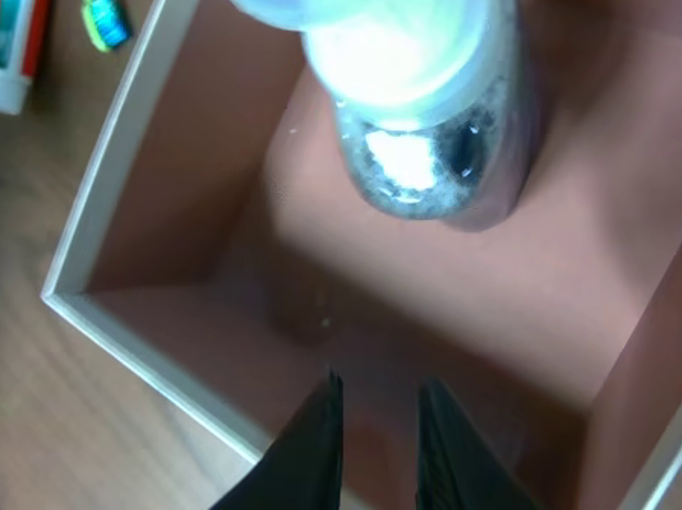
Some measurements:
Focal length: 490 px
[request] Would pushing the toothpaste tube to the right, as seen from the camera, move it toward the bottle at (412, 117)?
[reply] yes
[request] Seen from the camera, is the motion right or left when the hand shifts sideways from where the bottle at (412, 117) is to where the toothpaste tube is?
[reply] left
